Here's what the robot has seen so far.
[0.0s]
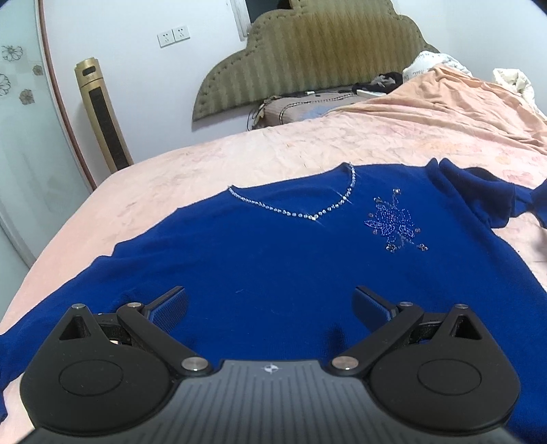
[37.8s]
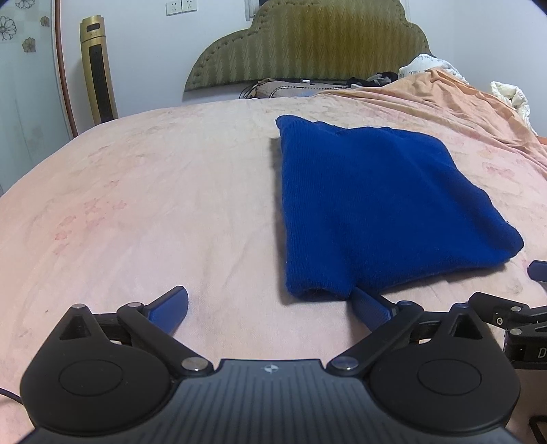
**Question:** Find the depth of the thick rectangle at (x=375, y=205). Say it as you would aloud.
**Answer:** seventeen centimetres

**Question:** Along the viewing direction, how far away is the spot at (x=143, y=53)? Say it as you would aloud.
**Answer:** one hundred four centimetres

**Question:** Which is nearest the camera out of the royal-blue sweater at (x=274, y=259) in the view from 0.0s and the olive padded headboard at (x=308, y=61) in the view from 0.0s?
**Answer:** the royal-blue sweater

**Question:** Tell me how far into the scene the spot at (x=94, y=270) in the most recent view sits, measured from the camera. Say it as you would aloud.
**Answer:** sixteen centimetres

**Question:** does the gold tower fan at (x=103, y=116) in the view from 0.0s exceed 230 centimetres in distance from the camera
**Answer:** no

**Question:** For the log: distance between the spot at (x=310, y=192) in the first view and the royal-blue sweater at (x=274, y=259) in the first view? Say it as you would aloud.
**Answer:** fourteen centimetres

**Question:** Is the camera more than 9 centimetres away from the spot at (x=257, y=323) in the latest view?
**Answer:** yes

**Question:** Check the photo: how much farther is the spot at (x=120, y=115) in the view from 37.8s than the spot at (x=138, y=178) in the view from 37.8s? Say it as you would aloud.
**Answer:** ninety-three centimetres

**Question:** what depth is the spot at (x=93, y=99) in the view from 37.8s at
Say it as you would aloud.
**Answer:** ninety centimetres

